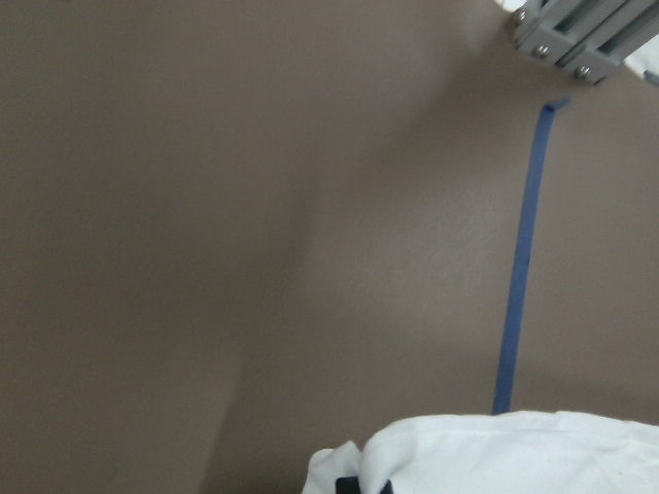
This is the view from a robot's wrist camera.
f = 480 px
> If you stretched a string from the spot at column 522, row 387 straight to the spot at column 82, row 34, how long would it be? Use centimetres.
About 29.2 cm apart.
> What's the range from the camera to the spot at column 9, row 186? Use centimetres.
That's 21.2 cm.
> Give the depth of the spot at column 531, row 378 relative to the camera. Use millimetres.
Around 257 mm.
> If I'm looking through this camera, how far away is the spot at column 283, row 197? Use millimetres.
About 247 mm from the camera.
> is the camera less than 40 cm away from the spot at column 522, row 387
yes
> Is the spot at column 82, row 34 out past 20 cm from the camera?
yes
